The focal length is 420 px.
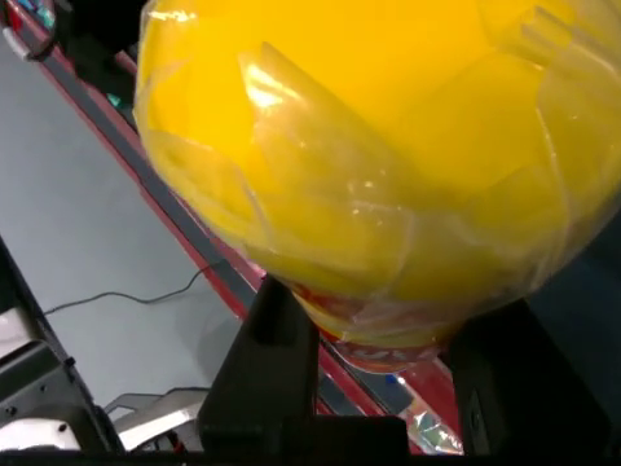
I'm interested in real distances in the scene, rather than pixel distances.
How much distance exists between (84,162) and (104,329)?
2.130 ft

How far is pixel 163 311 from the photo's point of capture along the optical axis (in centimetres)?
131.5

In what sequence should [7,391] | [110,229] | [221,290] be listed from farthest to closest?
1. [110,229]
2. [221,290]
3. [7,391]

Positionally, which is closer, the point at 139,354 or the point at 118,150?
the point at 139,354

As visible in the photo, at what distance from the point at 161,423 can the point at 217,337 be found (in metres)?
0.308

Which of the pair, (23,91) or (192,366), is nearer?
(192,366)

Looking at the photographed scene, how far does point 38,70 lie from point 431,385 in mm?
2136

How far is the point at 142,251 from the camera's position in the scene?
55.46 inches

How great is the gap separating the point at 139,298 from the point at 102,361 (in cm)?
20.0

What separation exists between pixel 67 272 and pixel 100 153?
46.5cm

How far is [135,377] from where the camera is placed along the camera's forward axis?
124.5 centimetres

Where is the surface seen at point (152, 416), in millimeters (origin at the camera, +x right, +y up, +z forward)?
(-355, -413, 988)

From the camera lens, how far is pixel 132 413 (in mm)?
1016

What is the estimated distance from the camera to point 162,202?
1384 mm

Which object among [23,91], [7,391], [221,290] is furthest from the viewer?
[23,91]

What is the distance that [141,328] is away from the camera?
1.306m

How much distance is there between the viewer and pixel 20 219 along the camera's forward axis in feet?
4.998

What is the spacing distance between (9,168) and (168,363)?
98.8cm

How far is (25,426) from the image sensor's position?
435mm

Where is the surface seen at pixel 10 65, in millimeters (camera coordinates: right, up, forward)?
(-1252, 704, 1889)

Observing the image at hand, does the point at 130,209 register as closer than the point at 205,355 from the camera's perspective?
No

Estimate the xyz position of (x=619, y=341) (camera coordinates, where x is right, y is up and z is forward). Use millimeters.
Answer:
(215, -76, 281)

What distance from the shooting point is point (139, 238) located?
143.1cm
